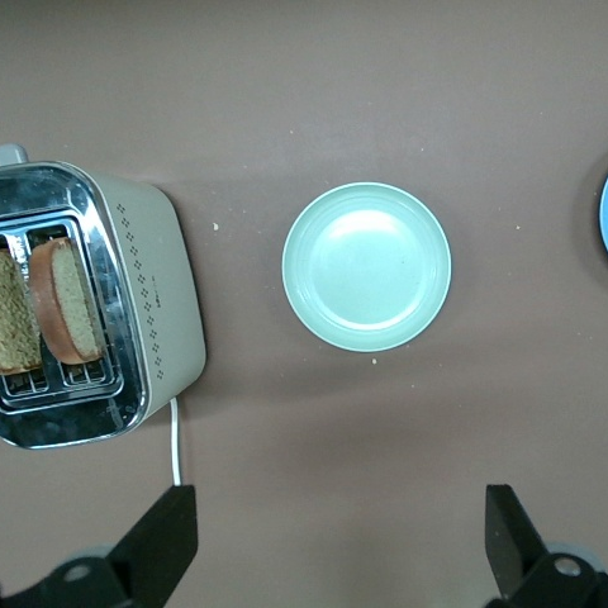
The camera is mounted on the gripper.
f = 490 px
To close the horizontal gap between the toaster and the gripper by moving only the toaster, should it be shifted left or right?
right
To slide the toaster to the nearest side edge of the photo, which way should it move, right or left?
left
